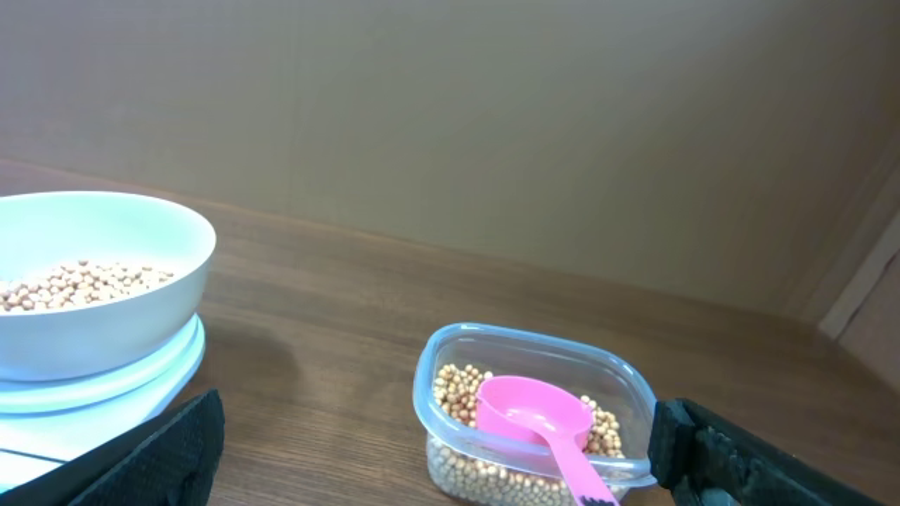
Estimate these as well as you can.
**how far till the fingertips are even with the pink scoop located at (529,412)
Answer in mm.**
175

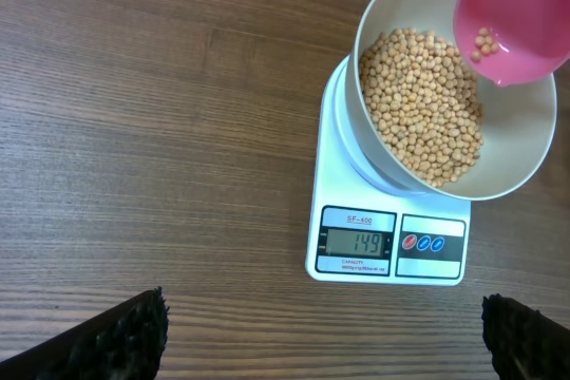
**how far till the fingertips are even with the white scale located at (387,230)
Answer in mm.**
180

